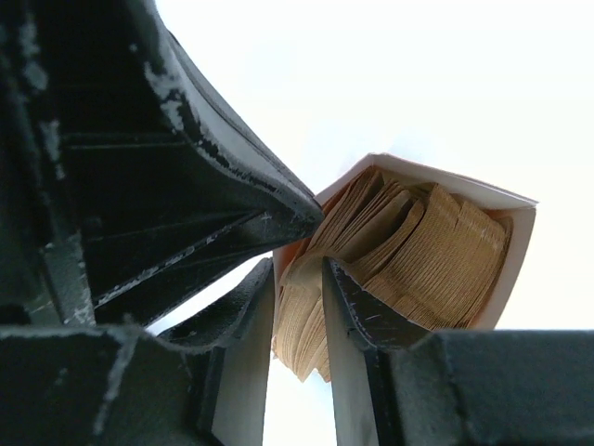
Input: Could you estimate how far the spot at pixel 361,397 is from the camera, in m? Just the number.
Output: 0.060
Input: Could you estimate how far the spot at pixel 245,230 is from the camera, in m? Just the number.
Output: 0.111
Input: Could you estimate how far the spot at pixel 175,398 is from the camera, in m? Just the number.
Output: 0.044
